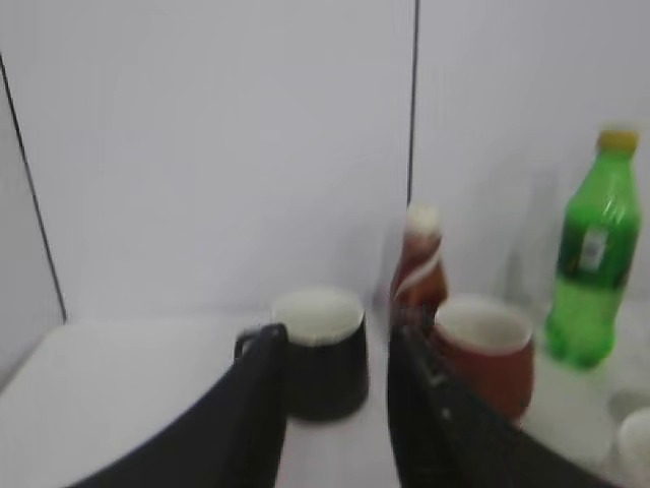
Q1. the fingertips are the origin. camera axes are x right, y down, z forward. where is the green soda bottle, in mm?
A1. (239, -44, 315)

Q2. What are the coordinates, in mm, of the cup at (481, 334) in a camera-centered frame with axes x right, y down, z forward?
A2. (139, 96, 446)

